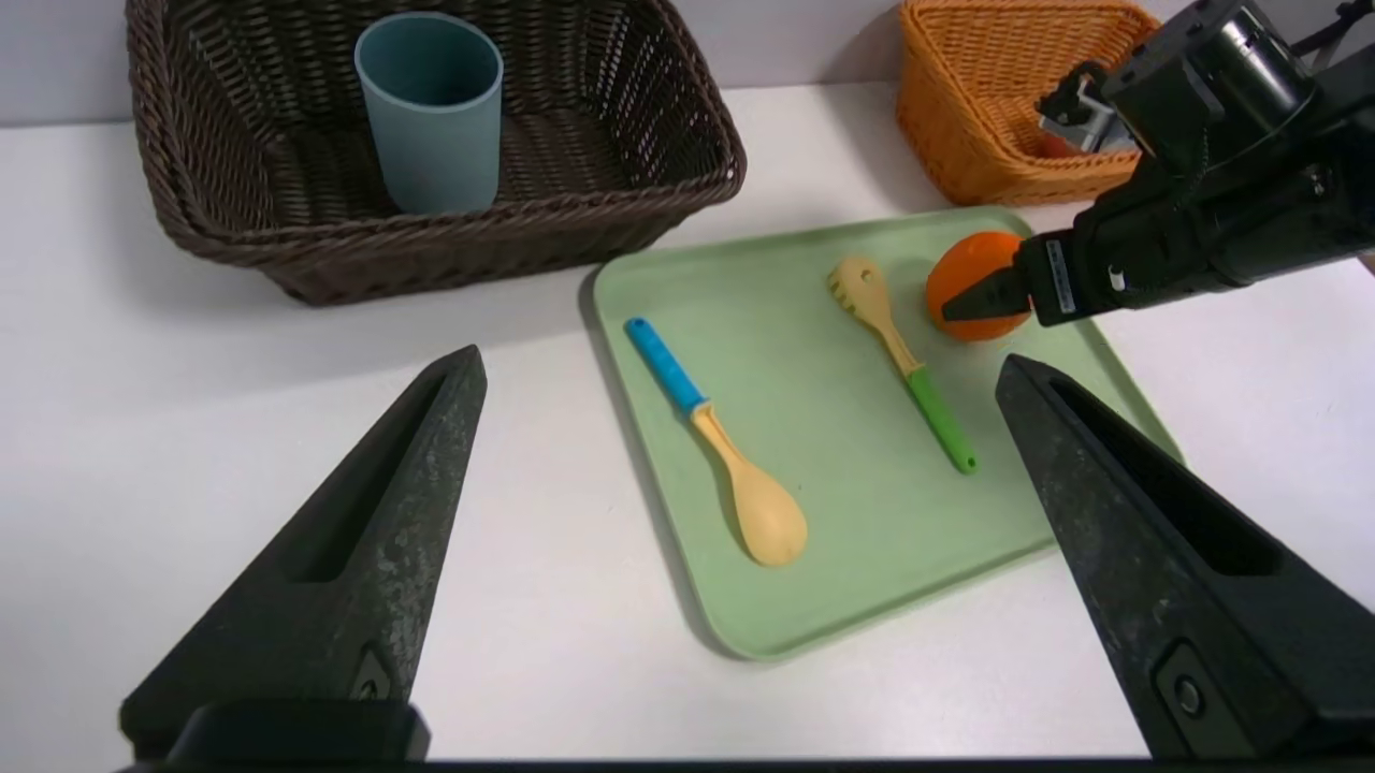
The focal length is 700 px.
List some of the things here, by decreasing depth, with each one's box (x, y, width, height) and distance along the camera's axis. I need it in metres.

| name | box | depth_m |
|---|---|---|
| orange wicker basket | [898, 0, 260, 205] | 0.630 |
| green tray | [595, 207, 583, 452] | 0.459 |
| dark brown wicker basket | [126, 0, 620, 305] | 0.426 |
| wooden spoon | [626, 318, 182, 249] | 0.400 |
| blue cup | [354, 12, 150, 203] | 0.398 |

